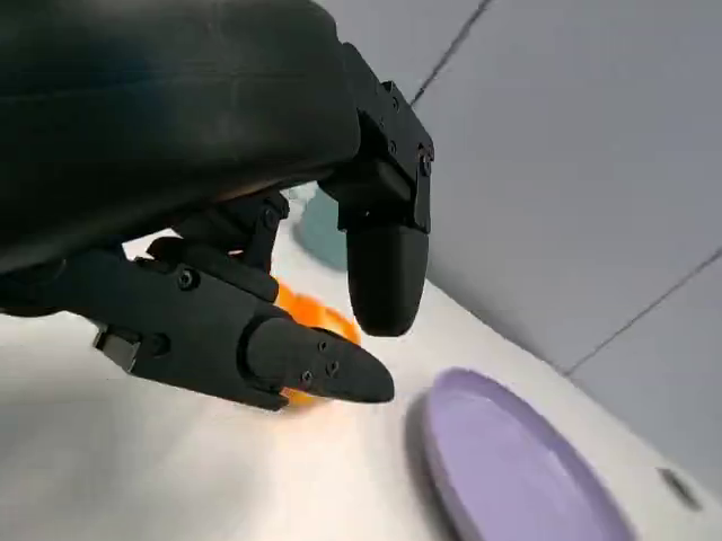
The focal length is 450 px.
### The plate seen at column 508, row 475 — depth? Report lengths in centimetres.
Roughly 30.7 cm.

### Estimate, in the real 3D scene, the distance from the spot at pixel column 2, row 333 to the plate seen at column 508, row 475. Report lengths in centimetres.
About 30.2 cm, straight-line.

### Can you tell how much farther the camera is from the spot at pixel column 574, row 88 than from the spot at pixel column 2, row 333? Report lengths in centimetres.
Around 29.8 cm, I think.

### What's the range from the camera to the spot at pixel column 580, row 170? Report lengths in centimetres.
The camera is 50.3 cm from the spot at pixel column 580, row 170.

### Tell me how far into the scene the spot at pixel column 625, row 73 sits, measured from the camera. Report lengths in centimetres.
It's about 46.4 cm away.

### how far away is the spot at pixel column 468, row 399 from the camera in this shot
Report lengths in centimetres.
It's 34.4 cm away.

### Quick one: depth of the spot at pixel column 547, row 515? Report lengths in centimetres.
About 29.6 cm.

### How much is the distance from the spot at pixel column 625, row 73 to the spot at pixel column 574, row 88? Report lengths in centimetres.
About 5.0 cm, straight-line.

